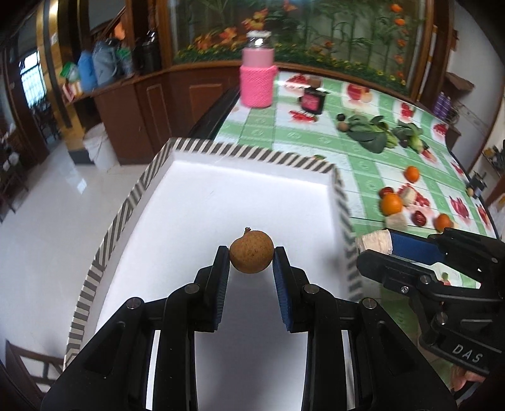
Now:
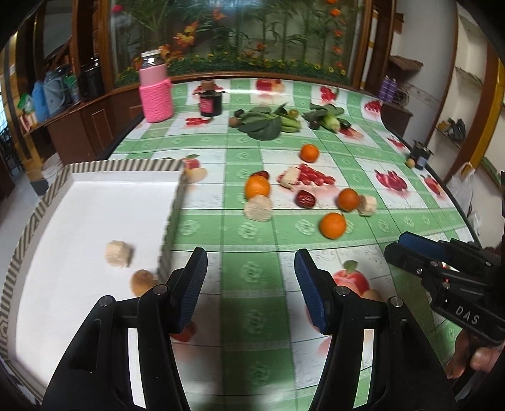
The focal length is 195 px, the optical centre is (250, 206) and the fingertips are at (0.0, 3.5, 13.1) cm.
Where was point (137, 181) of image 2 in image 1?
[274, 175]
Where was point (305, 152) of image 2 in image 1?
[410, 173]
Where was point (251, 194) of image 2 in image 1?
[394, 210]
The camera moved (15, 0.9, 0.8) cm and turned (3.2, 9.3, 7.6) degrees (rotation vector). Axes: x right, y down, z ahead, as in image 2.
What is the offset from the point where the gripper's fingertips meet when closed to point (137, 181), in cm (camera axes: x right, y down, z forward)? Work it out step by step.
In image 1: (274, 175)
Lens distortion: too large to triangulate
Depth ≈ 25.0 cm
Right of the camera ≈ -16.5 cm
Down from the camera ≈ -3.6 cm
From the fingertips = (right, down, depth) - fingertips = (-16.5, -3.6, 25.0) - (0.0, 3.5, 13.1) = (-16.5, -7.1, 11.9) cm
Would closing now pinch that exact spot? no
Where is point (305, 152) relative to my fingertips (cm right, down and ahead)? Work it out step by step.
In image 1: (410, 173)
Lens distortion: too large to triangulate
Depth ≈ 30.7 cm
Right of the camera ≈ 9.1 cm
Down from the camera ≈ -9.0 cm
From the fingertips = (right, down, depth) - fingertips = (9.1, -9.0, 30.7) - (0.0, 3.5, 13.1) = (9.1, -12.5, 17.6) cm
Would closing now pinch that exact spot? no
